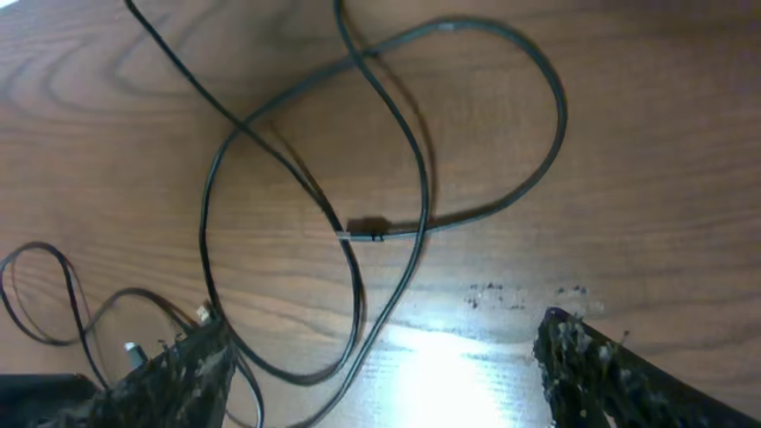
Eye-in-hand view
**Where in the image do you see a plug, and how far from the camera (in inches)?**
<363, 237>, 11.2 inches

